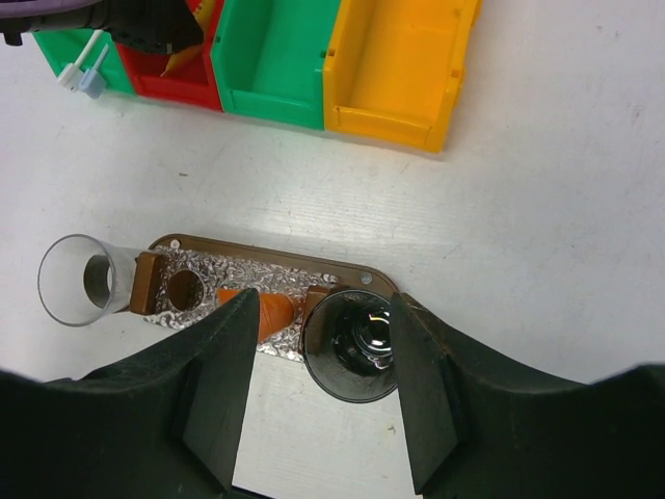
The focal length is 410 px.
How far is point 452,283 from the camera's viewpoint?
41.3cm

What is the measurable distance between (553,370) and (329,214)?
26.9 centimetres

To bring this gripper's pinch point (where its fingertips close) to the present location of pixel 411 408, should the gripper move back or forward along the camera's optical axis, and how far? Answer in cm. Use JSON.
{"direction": "back", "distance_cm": 4.1}

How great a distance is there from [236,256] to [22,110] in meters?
0.406

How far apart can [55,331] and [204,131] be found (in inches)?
12.93

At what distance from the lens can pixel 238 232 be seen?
47.5 cm

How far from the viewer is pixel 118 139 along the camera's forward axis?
0.524m

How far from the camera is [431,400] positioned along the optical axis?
0.087 m

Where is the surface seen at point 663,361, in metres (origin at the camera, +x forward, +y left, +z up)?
(0.364, -0.300, -0.102)

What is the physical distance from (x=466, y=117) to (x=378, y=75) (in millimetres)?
103

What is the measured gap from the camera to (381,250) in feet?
1.420

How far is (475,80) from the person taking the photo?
1.375ft

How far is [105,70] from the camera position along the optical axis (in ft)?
1.542

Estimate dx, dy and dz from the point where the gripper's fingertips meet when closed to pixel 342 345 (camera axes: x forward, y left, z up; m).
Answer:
(0.192, -0.013, -0.063)

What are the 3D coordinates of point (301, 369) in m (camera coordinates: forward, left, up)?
(0.447, 0.031, -0.133)

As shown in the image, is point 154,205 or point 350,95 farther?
point 154,205

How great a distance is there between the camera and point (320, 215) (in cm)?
45.2

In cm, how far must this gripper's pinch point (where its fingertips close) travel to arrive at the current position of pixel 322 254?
29.9

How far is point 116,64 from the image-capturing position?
0.466 m

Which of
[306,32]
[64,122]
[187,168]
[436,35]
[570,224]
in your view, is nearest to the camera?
[570,224]

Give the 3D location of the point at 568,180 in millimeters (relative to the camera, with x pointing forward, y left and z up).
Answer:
(392, -230, 65)

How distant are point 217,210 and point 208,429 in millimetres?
418

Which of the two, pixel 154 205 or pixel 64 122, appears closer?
pixel 154 205

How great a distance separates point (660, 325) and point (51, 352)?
2.265 feet

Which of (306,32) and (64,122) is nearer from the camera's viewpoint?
(306,32)

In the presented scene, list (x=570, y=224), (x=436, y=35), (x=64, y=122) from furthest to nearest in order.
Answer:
(x=64, y=122) > (x=436, y=35) > (x=570, y=224)

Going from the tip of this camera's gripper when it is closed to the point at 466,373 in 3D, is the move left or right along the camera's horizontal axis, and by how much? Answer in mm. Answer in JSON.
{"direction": "right", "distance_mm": 27}
